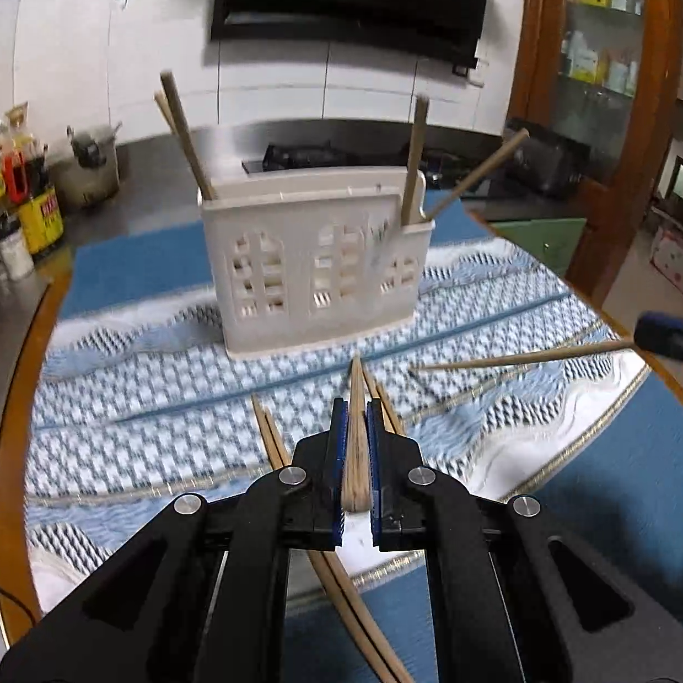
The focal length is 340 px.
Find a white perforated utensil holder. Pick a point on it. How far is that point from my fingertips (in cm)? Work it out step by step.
Where the fingertips would meet: pixel (357, 411), depth ≈ 13.1 cm
White perforated utensil holder: pixel (313, 258), depth ≈ 25.1 cm
Forward = object depth - fingertip depth = 25.1 - 13.1 = 12.0 cm
Right of the fingertips ≈ -3.3 cm
Down from the fingertips ≈ -8.3 cm
Total distance = √(forward² + right² + down²) = √(12.0² + (-3.3)² + (-8.3)²) = 15.0 cm
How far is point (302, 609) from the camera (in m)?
0.145
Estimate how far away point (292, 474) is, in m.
0.079
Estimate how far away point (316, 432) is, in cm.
24.5
